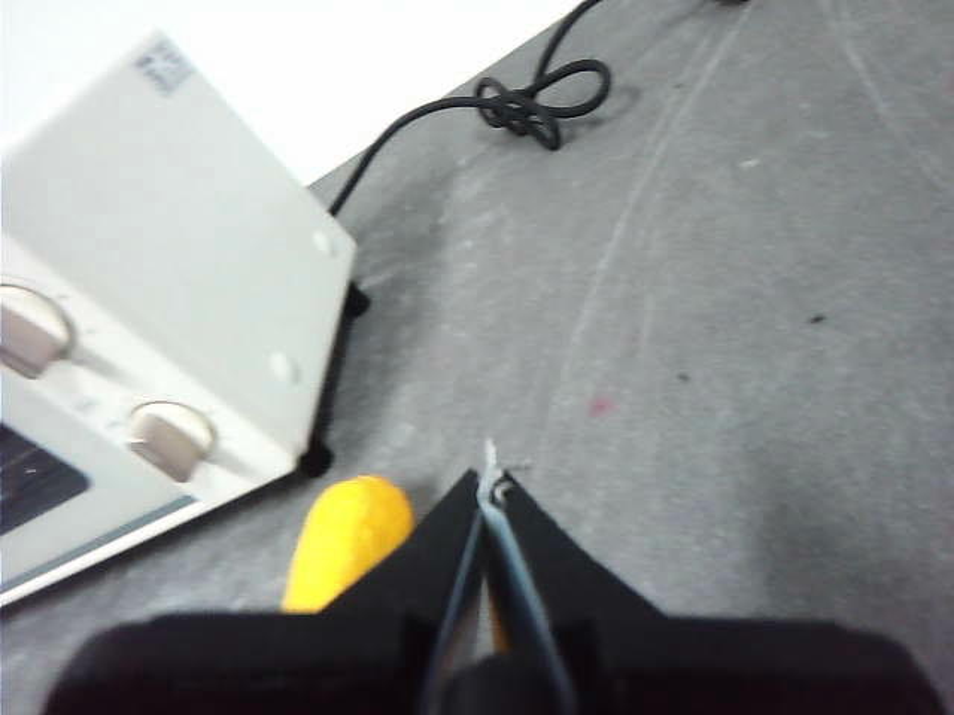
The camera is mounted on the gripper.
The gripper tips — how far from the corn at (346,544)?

about 14.7 cm

